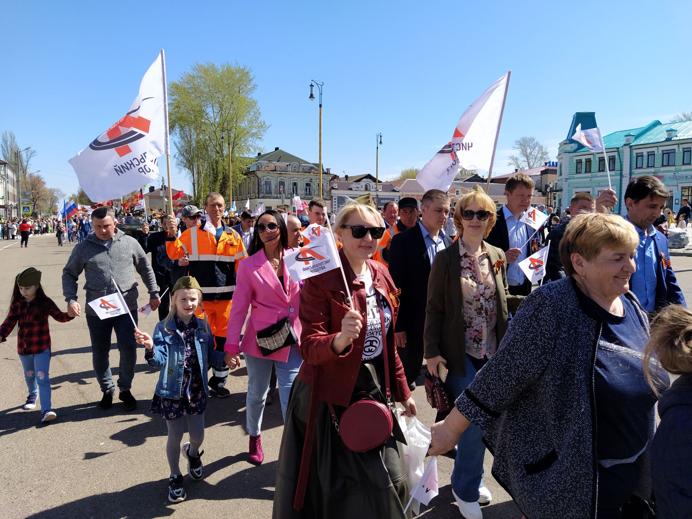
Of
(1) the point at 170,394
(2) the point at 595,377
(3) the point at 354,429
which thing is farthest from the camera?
(1) the point at 170,394

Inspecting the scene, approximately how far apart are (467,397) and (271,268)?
7.80 ft

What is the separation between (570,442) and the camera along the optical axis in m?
1.70

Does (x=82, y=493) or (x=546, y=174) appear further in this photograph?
(x=546, y=174)

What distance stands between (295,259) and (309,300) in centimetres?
23

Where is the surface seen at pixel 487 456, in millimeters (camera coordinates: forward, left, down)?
(3881, -1137, 1584)

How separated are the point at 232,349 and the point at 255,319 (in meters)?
0.29

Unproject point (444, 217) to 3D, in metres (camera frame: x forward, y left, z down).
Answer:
(4.34, -0.89, -0.38)

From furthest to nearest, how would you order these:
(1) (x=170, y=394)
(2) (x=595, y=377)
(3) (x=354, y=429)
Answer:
1. (1) (x=170, y=394)
2. (3) (x=354, y=429)
3. (2) (x=595, y=377)

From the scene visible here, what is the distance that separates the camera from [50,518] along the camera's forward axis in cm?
308

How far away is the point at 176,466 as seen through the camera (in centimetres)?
333

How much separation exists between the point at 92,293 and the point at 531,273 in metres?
4.20

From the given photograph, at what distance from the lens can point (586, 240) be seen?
1.86m

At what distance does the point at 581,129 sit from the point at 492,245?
425 cm

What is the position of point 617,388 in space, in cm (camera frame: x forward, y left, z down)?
(167, -95, 45)

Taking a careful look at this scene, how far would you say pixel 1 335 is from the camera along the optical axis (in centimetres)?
459

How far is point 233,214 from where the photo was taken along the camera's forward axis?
92.4 ft

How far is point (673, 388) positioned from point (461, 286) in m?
1.67

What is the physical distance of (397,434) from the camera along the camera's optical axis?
256cm

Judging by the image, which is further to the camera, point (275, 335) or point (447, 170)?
point (447, 170)

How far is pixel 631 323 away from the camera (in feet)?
6.07

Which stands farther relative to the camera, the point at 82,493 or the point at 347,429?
the point at 82,493

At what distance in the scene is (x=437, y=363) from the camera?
123 inches
